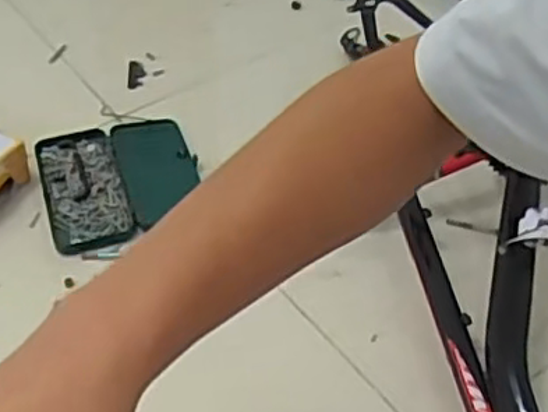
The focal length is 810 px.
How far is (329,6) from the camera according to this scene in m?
1.681

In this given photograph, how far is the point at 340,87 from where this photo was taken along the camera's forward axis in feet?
1.297

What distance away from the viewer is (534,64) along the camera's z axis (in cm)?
33.0

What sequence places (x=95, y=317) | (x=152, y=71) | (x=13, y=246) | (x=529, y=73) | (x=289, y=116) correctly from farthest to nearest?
(x=152, y=71) > (x=13, y=246) > (x=289, y=116) > (x=529, y=73) > (x=95, y=317)

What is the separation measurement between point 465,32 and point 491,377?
794mm

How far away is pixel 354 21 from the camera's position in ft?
5.150

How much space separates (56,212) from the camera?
1.283 m

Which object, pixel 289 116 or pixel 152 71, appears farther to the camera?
pixel 152 71

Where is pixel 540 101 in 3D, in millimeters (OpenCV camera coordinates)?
(113, -44, 337)

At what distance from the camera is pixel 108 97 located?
57.84 inches

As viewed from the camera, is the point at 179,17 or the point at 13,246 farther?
the point at 179,17

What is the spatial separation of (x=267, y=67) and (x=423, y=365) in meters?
0.700

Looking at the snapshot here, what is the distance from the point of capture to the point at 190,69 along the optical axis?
1545 millimetres

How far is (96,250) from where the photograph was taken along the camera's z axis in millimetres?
1233

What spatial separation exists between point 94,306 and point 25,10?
55.27 inches

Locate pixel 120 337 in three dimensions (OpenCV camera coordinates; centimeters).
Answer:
(-5.4, 4.6, 29.6)

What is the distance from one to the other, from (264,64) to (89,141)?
15.66 inches

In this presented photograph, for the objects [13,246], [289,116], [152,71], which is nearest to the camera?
[289,116]

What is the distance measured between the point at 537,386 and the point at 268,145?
2.787 feet

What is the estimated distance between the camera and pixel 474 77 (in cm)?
35.5

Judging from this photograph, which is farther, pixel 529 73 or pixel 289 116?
pixel 289 116

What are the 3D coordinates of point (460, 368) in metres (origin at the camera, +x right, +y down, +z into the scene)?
(0.237, 0.204, 1.035)

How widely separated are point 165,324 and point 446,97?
163mm
